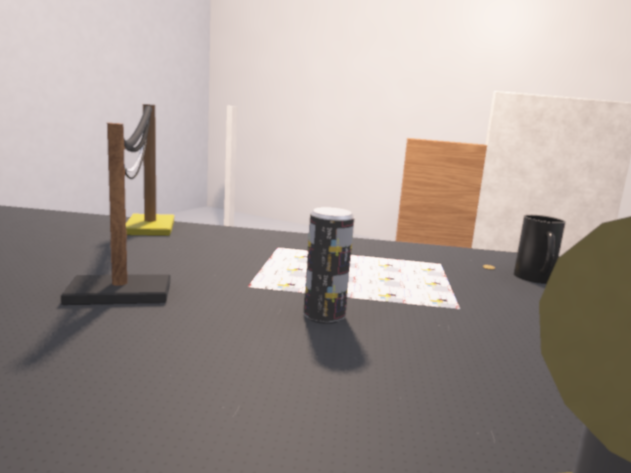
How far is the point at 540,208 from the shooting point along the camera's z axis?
88.34 inches

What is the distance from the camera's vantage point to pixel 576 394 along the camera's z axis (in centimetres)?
20.4

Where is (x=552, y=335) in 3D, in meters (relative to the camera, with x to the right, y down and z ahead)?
(0.106, 0.044, 0.210)

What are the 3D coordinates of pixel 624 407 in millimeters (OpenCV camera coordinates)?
(124, 69, 188)

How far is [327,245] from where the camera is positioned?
0.556 m

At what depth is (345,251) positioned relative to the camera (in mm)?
564

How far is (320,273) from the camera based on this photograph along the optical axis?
1.856 ft

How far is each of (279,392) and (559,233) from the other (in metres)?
0.566

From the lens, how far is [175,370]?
0.463 meters

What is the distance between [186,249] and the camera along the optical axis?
846 mm

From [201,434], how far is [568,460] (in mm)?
284

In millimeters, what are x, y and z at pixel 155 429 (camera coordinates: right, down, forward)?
(-122, 148, 379)

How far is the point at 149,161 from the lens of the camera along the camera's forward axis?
927mm

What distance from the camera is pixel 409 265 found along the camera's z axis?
0.841m
